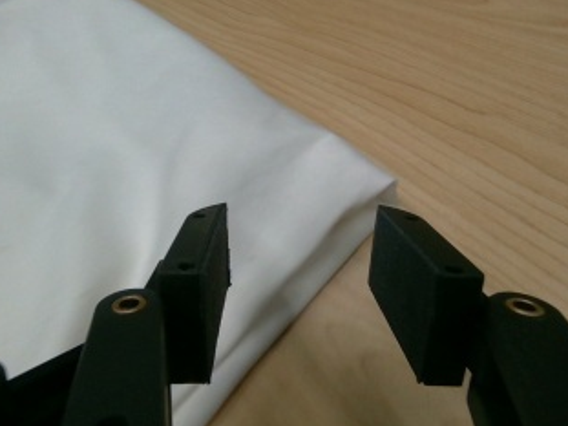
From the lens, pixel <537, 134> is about 7 inches away.
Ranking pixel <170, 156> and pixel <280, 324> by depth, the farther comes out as pixel <170, 156>.
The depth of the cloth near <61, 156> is 8 inches.
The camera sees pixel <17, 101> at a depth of 9 inches.
